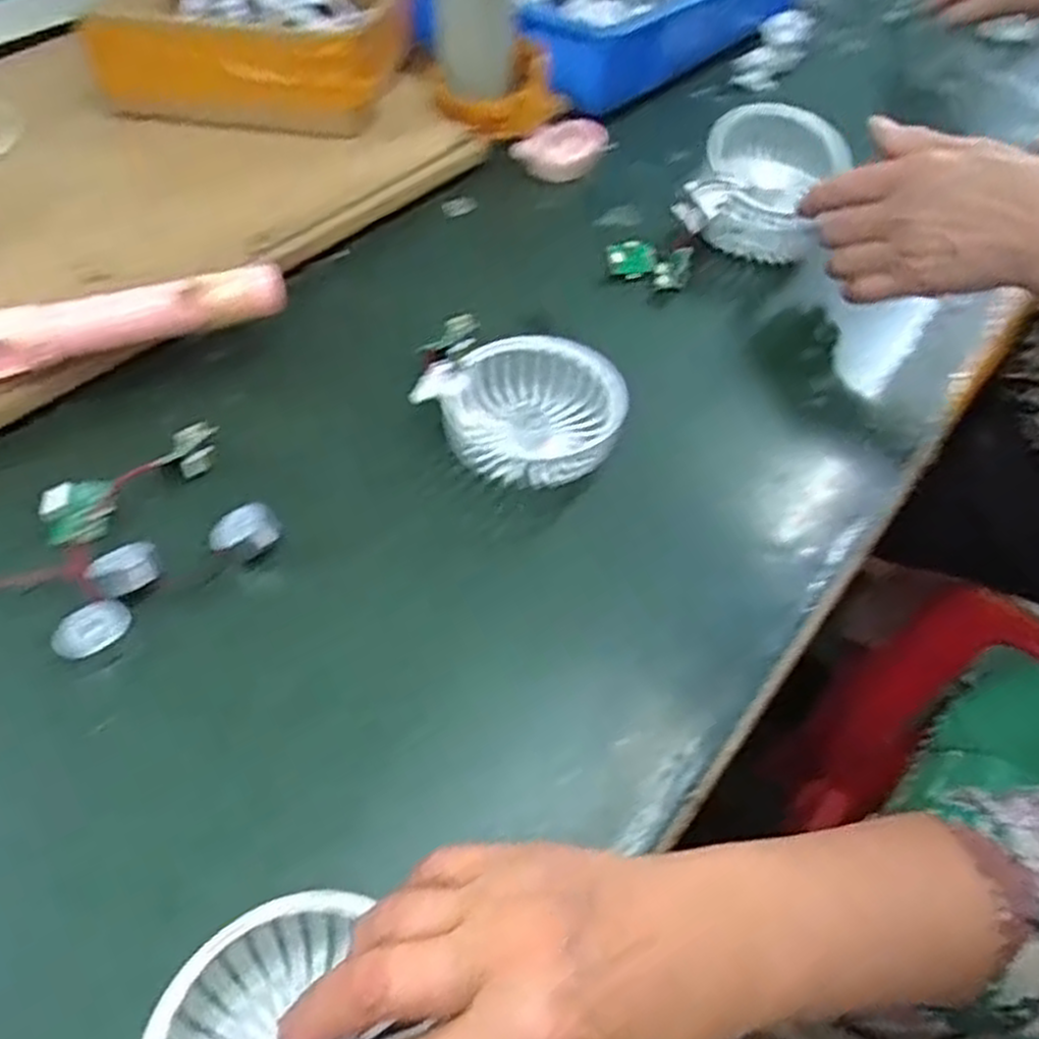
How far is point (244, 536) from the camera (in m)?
0.382
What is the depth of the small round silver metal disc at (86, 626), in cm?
35.2
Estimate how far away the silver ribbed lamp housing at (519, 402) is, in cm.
44.7
